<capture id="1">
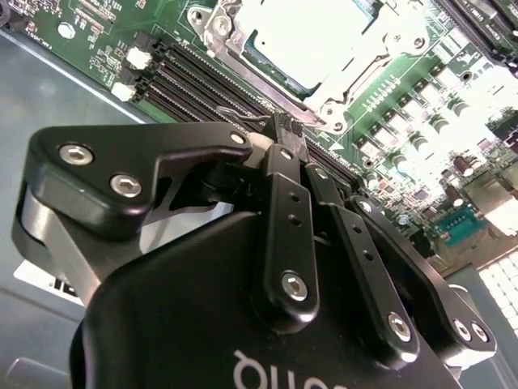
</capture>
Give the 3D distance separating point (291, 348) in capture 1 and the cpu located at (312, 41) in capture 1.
roughly 139 mm
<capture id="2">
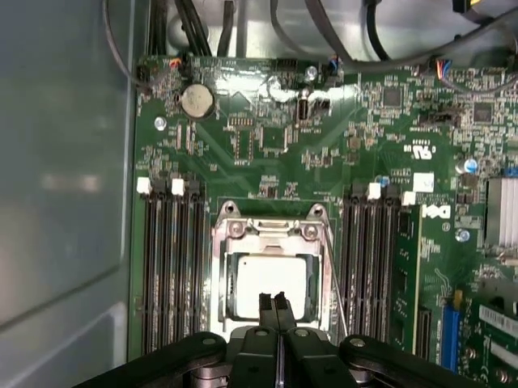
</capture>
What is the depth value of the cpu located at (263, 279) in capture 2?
Looks like 199 mm.
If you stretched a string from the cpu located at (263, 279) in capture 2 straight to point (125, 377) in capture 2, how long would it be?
Roughly 121 mm in a straight line.
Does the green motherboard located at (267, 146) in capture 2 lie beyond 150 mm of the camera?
yes
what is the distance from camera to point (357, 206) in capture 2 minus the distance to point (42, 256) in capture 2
Point (357, 206) in capture 2 sits 73 mm further back.
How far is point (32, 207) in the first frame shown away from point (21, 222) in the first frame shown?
Looks like 9 mm.
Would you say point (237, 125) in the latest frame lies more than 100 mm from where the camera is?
yes
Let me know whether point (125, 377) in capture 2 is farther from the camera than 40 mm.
yes
